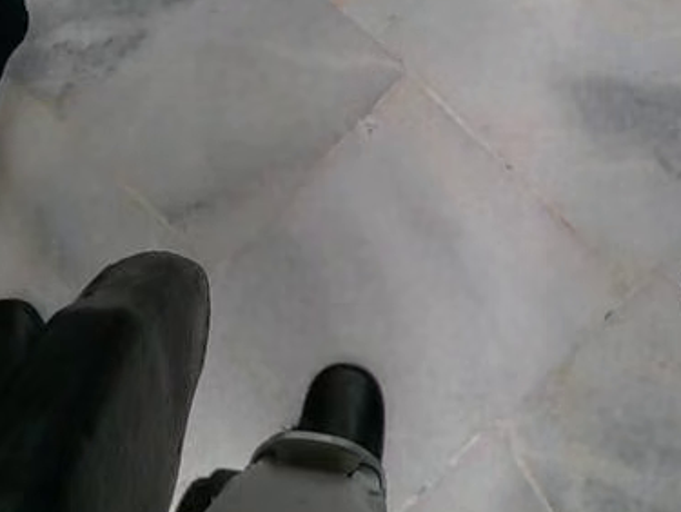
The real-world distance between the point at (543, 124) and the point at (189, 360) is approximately 22.8 inches.
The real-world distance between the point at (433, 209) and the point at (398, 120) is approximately 3.3 inches.
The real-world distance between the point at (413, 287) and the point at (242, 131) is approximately 7.9 inches.
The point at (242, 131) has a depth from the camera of 25.2 inches.
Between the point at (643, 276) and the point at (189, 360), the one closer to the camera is the point at (189, 360).
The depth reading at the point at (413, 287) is 24.8 inches.
